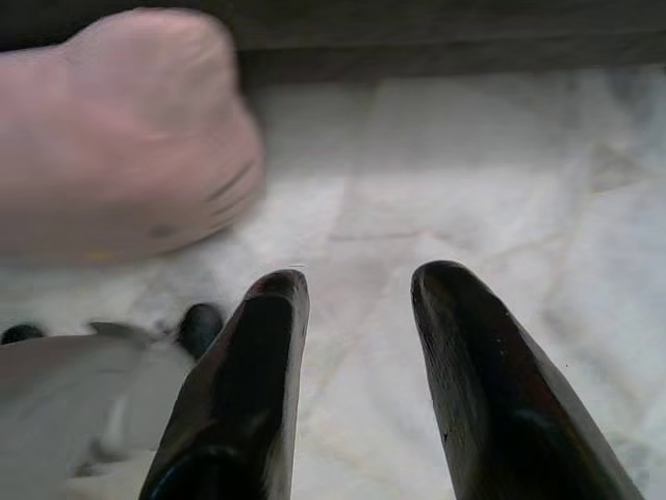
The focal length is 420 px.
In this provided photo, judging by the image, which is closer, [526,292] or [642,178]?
[526,292]

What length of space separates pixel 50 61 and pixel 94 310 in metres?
0.400

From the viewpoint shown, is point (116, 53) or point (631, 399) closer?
point (116, 53)

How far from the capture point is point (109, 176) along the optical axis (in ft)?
1.350

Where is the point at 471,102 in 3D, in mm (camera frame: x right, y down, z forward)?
(276, -274, 826)

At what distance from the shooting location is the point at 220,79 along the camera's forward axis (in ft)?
1.298

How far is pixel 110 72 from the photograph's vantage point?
0.349 m

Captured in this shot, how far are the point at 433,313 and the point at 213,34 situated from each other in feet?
1.177

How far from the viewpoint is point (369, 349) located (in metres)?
0.663

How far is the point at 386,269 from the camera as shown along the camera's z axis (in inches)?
26.60

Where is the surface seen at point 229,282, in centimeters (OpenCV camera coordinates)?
(-16.0, 6.4, 65.3)

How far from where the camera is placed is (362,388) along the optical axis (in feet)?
2.156

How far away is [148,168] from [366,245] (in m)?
0.363

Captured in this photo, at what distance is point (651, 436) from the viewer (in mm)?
703

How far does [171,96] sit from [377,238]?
396 millimetres

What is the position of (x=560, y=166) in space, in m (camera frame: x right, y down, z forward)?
(0.441, -0.146, 0.805)

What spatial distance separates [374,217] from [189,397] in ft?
2.084

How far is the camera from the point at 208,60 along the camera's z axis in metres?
0.370

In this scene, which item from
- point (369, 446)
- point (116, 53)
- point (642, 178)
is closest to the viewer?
point (116, 53)

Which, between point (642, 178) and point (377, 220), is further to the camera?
point (642, 178)

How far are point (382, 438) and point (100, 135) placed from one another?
1.862ft

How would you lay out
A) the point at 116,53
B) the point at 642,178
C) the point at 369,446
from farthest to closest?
1. the point at 642,178
2. the point at 369,446
3. the point at 116,53

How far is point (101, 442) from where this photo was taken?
0.822ft
